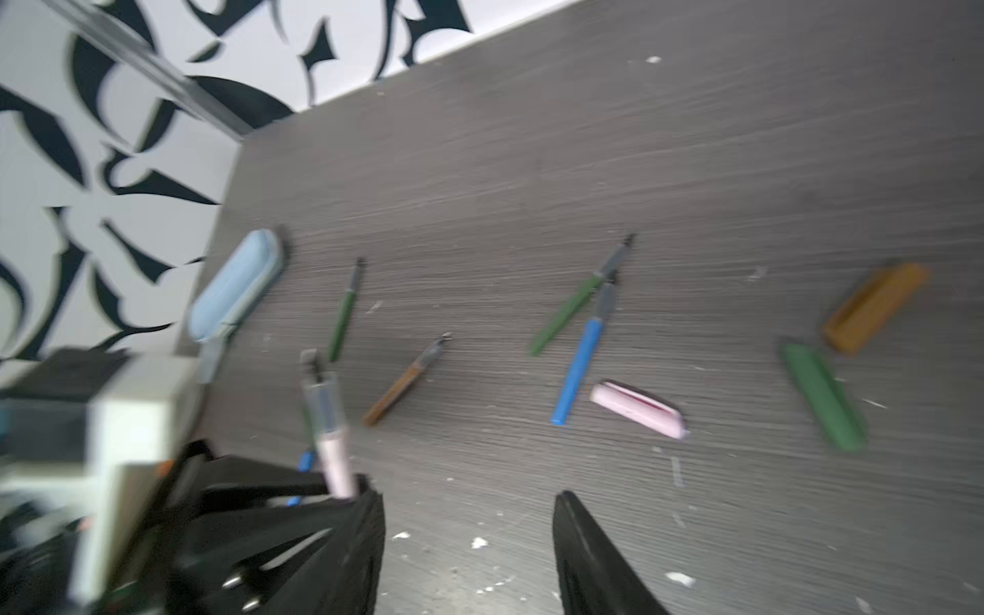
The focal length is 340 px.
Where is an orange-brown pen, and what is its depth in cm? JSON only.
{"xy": [404, 383], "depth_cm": 34.1}
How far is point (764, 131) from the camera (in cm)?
26.0
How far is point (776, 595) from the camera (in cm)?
19.2
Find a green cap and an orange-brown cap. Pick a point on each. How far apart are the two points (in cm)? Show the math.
Green cap: pixel (822, 397), depth ≈ 19.8 cm
Orange-brown cap: pixel (873, 309), depth ≈ 19.9 cm
Difference across the image ≈ 5.6 cm
Depth difference = 19.9 − 19.8 = 0.1 cm
Straight-line distance = √(difference across the image² + depth difference²) = √(5.6² + 0.1²) = 5.6 cm
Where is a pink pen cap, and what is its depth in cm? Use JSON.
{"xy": [637, 409], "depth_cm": 24.0}
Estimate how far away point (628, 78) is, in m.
0.328
